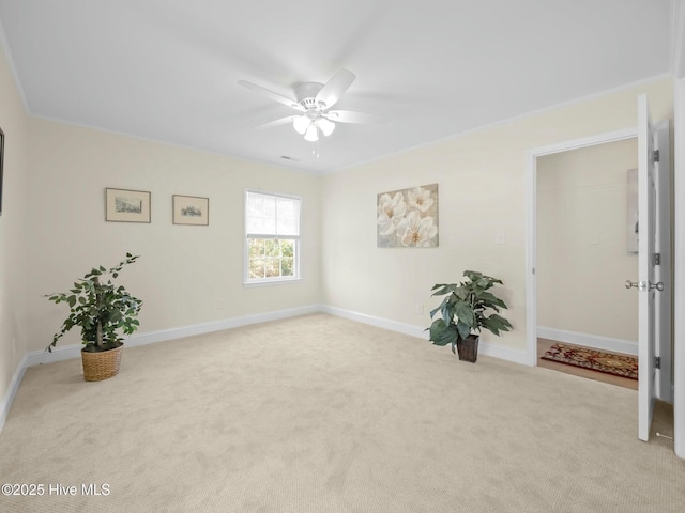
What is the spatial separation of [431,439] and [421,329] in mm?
2192

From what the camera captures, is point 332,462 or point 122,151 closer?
point 332,462

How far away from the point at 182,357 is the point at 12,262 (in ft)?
5.32

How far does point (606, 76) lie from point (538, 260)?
2.37m

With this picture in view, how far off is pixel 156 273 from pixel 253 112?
2308 millimetres

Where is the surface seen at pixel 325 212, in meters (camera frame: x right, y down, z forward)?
(-0.30, -0.79, 5.48)

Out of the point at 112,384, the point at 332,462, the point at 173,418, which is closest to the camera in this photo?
the point at 332,462

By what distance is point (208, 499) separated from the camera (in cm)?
143

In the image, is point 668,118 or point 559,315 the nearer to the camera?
point 668,118

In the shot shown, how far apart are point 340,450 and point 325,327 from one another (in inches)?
106

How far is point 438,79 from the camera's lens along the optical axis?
2432mm

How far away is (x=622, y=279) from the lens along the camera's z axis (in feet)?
11.5

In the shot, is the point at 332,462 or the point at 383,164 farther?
the point at 383,164

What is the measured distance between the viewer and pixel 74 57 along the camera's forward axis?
2.14m

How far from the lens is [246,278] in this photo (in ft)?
15.2

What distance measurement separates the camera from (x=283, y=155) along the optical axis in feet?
14.6

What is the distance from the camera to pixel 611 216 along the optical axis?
11.7 feet

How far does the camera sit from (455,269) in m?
3.67

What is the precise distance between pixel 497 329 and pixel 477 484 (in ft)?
5.61

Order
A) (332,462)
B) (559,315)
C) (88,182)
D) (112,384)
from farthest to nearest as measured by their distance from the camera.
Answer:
(559,315)
(88,182)
(112,384)
(332,462)

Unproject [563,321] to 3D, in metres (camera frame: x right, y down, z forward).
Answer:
(2.84, 0.83, 3.95)

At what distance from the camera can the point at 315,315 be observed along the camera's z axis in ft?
17.2

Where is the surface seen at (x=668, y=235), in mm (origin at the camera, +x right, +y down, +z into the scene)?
(2413, -155, 2273)
